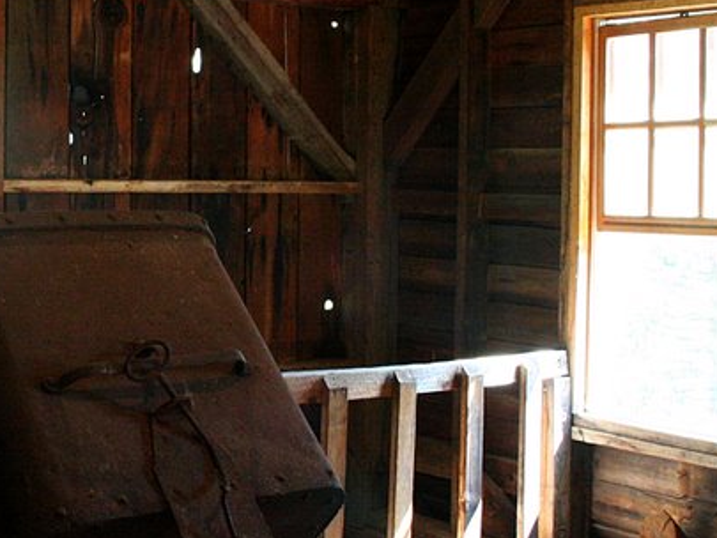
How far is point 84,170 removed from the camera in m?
6.47

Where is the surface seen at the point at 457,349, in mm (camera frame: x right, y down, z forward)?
(466, 385, 7020)

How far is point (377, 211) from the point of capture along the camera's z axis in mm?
7354

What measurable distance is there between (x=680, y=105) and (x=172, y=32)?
2.34m

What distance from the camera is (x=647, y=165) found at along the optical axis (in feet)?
20.4

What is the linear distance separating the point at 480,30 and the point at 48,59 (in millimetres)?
2069

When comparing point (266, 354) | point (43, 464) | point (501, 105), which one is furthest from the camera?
point (501, 105)

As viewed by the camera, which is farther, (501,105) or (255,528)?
(501,105)

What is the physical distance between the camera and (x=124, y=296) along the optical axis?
2762mm

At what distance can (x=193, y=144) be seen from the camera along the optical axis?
6854 millimetres

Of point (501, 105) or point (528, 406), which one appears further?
point (501, 105)

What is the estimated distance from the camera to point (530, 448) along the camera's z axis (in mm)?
5865

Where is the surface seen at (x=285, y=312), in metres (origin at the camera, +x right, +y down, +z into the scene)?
(-0.37, 0.22, 7.23)

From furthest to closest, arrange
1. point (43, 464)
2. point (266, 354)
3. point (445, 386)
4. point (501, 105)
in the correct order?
1. point (501, 105)
2. point (445, 386)
3. point (266, 354)
4. point (43, 464)

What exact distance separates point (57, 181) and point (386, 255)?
6.11 ft

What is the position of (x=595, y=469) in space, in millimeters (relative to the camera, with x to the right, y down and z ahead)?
(1023, 878, 6509)

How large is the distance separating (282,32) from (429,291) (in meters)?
1.50

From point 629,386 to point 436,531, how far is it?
1.35 meters

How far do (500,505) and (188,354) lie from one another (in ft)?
14.0

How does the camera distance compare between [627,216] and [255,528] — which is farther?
[627,216]

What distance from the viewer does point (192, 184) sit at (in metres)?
6.75

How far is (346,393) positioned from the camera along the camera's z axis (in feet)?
15.9

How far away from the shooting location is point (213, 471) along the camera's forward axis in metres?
2.66
